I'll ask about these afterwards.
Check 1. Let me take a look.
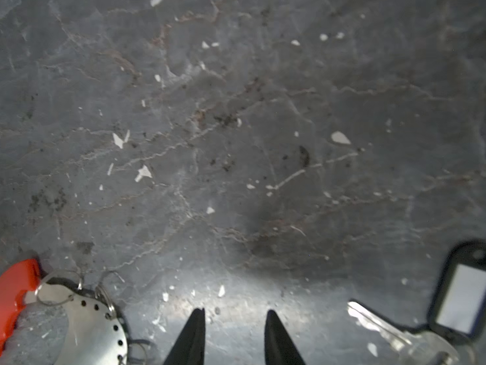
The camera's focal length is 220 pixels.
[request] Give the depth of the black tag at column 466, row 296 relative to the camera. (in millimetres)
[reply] 106
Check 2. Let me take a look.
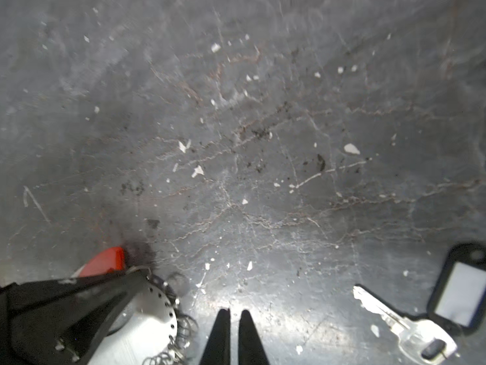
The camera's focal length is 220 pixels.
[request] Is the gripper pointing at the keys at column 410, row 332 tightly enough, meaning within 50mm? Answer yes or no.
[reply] No
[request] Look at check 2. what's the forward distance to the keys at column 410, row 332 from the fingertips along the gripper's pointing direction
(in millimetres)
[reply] 18
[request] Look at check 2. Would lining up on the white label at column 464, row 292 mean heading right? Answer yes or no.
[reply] Yes
